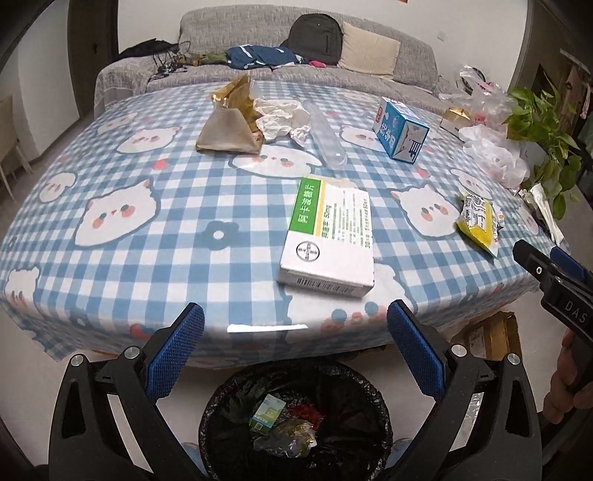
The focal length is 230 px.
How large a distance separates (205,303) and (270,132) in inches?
8.61

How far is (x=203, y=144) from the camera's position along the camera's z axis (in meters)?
0.232

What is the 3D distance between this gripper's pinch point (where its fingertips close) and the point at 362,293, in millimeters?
48

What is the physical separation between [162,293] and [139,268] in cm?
3.1

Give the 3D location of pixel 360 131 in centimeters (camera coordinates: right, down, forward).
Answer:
(10.7, -18.2, 33.0)

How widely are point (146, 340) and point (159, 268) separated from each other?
0.055 meters

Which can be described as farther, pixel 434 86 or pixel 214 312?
pixel 434 86

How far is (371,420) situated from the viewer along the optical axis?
0.871ft

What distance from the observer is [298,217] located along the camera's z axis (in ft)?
0.527

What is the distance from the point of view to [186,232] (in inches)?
6.69

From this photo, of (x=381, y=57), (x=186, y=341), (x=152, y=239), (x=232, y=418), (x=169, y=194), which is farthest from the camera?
(x=381, y=57)

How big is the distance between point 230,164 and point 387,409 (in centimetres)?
40.0

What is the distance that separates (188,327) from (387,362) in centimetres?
62.0

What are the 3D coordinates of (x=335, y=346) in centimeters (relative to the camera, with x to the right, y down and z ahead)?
(3.3, 8.3, 16.7)

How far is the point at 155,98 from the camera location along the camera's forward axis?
0.396 m

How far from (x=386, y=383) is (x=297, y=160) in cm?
59.6

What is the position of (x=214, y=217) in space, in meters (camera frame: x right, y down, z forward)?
(-0.067, -0.022, 0.183)

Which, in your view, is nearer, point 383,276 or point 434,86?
point 383,276

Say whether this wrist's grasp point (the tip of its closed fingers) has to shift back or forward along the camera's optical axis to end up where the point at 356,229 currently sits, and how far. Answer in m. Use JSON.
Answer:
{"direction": "forward", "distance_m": 0.031}

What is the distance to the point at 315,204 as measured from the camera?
17.1 centimetres

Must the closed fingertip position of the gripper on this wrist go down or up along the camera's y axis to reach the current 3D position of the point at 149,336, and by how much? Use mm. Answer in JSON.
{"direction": "down", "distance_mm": 30}

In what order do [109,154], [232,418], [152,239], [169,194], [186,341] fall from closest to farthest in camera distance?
[186,341]
[152,239]
[169,194]
[109,154]
[232,418]

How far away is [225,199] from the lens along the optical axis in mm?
196

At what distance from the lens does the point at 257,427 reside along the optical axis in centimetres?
35.8

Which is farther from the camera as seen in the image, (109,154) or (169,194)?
(109,154)

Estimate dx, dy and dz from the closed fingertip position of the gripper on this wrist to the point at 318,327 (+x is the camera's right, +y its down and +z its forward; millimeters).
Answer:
(16, 21, 11)

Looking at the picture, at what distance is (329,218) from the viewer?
163mm
